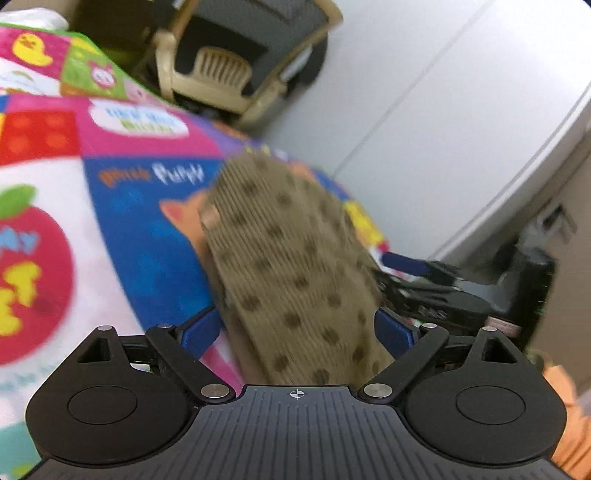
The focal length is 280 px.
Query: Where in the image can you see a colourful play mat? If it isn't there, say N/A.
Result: (111, 207)
